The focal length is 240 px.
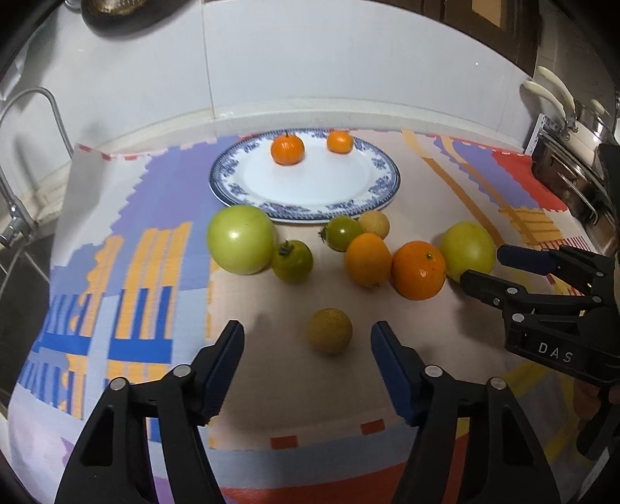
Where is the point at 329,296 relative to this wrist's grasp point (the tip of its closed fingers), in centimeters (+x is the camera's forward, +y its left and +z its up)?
(3.5, -1.6, 1.2)

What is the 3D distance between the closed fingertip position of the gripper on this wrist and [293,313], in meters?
0.028

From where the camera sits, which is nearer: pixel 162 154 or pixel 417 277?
pixel 417 277

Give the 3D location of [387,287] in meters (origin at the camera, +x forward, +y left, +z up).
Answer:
(0.170, -0.060, -0.018)

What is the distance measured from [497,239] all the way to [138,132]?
550 millimetres

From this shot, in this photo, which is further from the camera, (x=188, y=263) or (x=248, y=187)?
(x=248, y=187)

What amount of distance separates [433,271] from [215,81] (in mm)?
375

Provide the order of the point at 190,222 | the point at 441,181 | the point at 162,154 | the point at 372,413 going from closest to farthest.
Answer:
1. the point at 372,413
2. the point at 190,222
3. the point at 441,181
4. the point at 162,154

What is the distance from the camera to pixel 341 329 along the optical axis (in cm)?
12.8

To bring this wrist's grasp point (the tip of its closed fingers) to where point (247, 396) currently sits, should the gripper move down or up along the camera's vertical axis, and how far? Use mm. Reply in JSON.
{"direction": "down", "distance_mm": 43}

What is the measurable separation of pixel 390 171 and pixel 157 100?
36.8 centimetres

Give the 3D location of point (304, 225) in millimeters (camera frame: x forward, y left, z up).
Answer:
(207, 3, 33)

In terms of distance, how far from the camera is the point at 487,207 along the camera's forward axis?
0.808ft

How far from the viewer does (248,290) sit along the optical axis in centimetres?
16.7

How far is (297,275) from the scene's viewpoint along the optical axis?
0.523 feet

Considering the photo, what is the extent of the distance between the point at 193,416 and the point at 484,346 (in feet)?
0.618

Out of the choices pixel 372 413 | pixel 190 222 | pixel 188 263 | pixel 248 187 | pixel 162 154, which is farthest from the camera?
pixel 162 154

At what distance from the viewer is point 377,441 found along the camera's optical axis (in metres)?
0.104

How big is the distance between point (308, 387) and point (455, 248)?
0.140 meters

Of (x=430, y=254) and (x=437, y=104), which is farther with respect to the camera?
(x=437, y=104)

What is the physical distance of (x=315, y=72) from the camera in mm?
277

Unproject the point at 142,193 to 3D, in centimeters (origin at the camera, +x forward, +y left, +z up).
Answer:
(25.3, 22.0, 9.3)

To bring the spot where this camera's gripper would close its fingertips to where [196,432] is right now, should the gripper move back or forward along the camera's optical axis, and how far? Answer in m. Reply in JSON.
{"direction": "back", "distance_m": 0.081}

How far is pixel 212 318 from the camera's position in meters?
0.153

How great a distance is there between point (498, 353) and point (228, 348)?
7.42 inches

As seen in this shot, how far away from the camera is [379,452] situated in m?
0.099

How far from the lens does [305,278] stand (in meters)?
0.174
